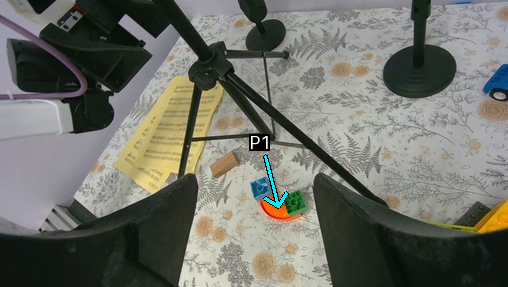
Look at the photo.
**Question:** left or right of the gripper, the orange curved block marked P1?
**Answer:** right

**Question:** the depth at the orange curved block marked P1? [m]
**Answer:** 0.453

